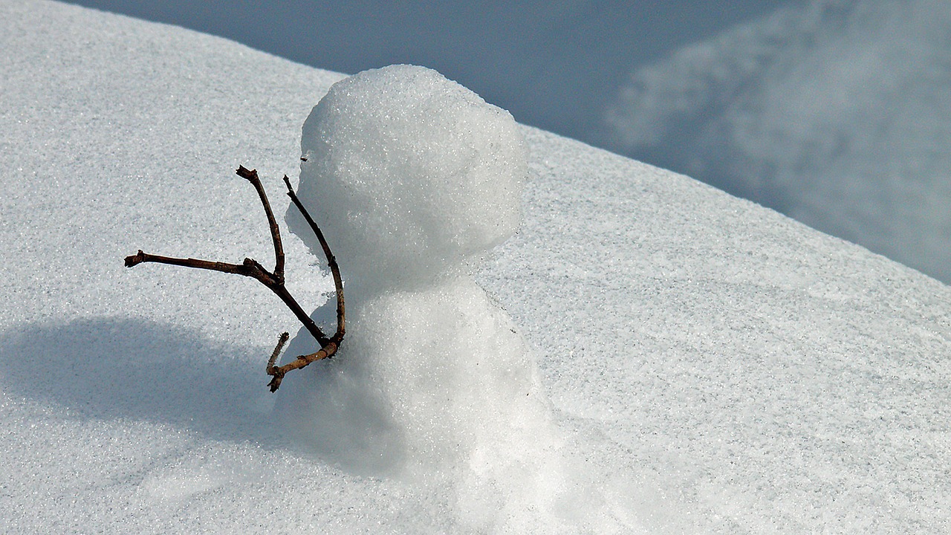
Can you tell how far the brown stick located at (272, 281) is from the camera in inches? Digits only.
18.8
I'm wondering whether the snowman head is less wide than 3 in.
no
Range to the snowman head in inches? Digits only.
18.8
